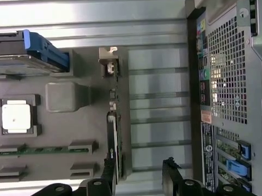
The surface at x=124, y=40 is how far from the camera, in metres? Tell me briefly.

Relative to the camera, the surface at x=124, y=40 sits at a depth of 0.347 metres.

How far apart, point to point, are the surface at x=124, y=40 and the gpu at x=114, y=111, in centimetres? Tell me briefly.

The gpu at x=114, y=111 lies at a distance from the surface at x=124, y=40 of about 13.2 centimetres.

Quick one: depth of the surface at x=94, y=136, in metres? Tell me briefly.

Seen from the camera, the surface at x=94, y=136 lies at a depth of 0.343 metres.

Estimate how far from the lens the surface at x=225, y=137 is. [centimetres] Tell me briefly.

Measured from the camera, the surface at x=225, y=137 is 25.9 centimetres away.

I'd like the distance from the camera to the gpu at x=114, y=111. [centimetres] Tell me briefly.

The gpu at x=114, y=111 appears at a camera distance of 27.4 centimetres.

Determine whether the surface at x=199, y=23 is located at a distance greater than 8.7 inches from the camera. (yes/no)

Yes

